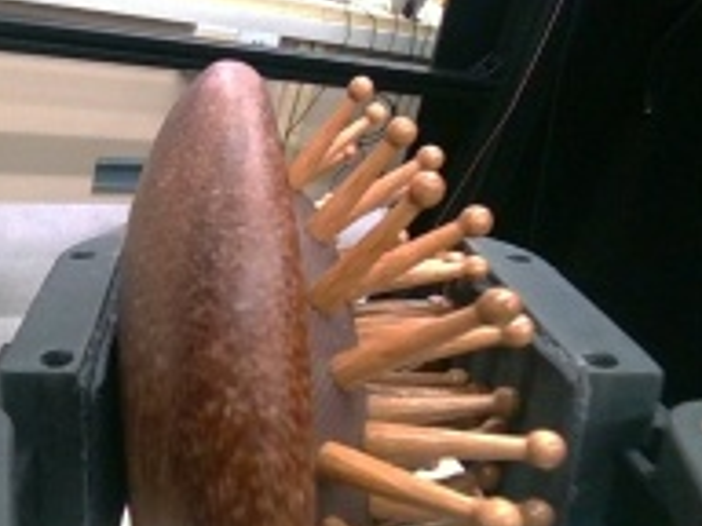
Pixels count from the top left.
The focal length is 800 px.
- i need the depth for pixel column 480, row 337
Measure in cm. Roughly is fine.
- approx. 9 centimetres
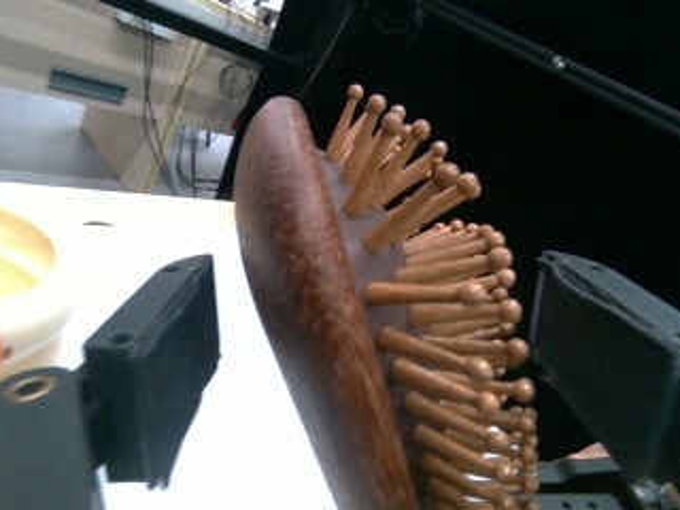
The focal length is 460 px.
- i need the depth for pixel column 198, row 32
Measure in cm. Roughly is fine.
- approx. 109 centimetres
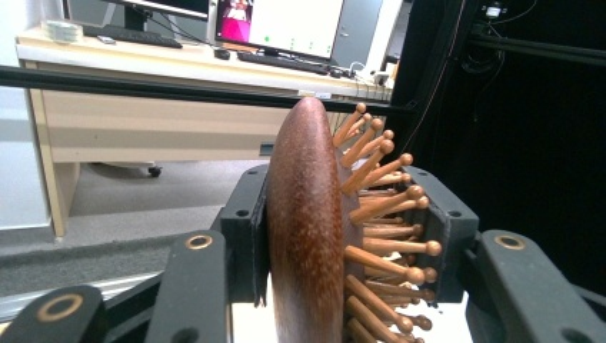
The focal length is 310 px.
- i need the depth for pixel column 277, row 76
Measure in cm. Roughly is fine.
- approx. 128 centimetres
